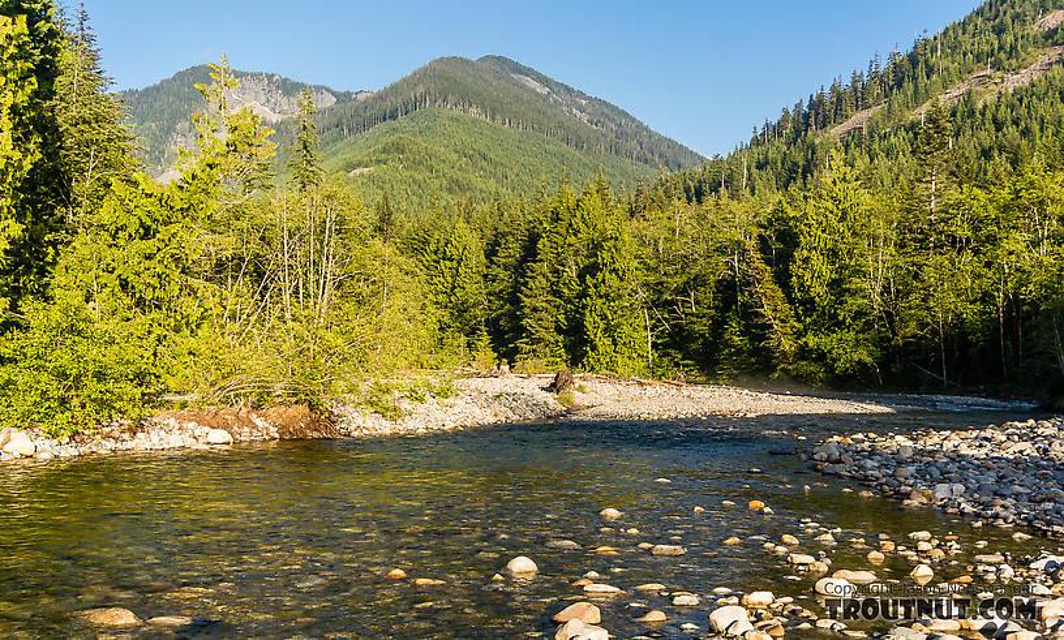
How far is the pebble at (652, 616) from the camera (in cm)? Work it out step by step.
Edge pixels: (637, 618), (667, 617)
Actual size ≈ 34.6 cm
Size in pixels = √((667 - 637)² + (618 - 617)²) = 30 px
Focal length ≈ 660 px
Depth = focal length × actual size / size in pixels = 660 × 34.6 / 30 = 761.2 cm
